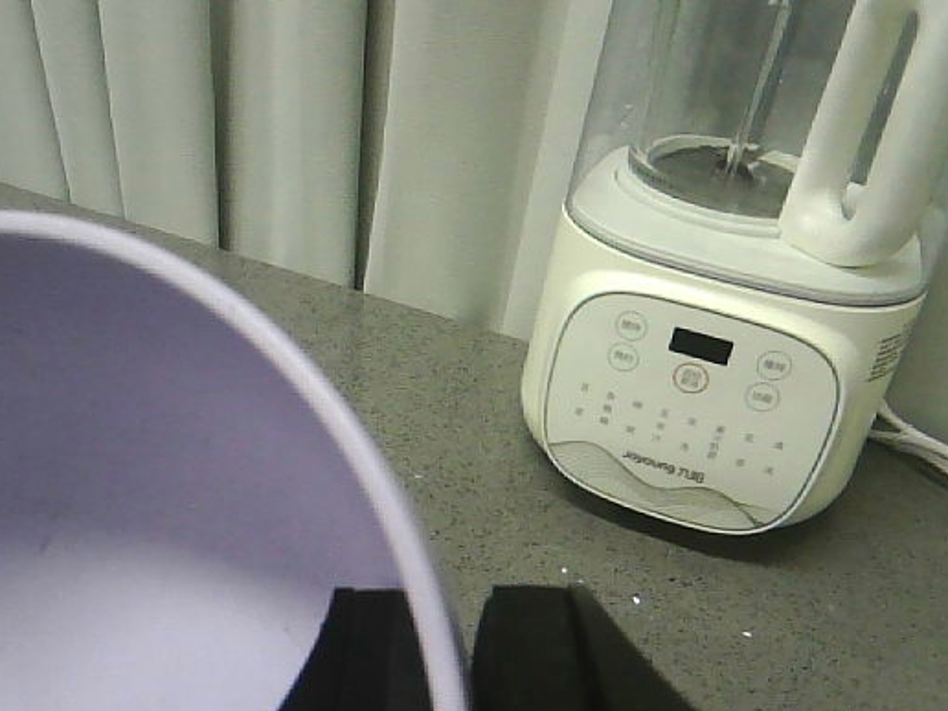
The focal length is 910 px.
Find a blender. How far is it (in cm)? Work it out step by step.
Position in the image: (767, 304)
Edges: (570, 189), (926, 280)
Apparent size = √((926 - 570)² + (280 - 189)²) = 367 px
Real size ≈ 19.1 cm
Distance = focal length · real size / apparent size = 910 · 19.1 / 367 = 47.4 cm
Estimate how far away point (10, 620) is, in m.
0.153
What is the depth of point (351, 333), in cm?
70.2
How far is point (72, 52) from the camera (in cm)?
74.9
